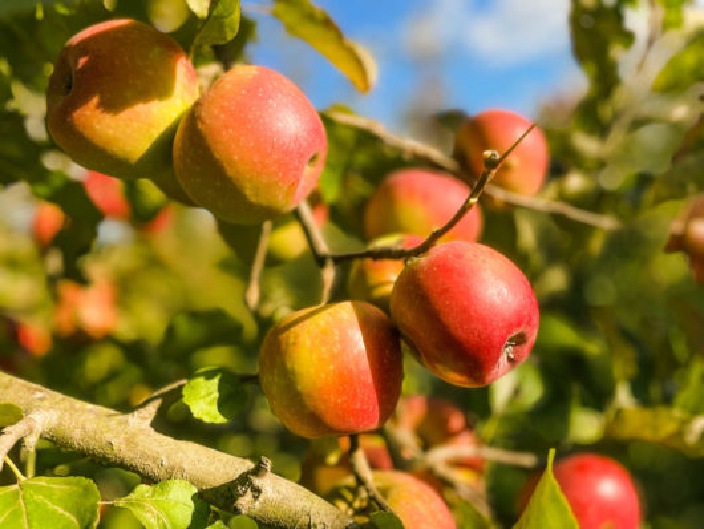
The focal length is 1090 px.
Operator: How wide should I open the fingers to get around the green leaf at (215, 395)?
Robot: 0.029 m
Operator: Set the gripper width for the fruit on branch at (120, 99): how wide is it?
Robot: 0.070 m
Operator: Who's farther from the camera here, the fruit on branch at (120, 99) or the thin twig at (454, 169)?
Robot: The thin twig
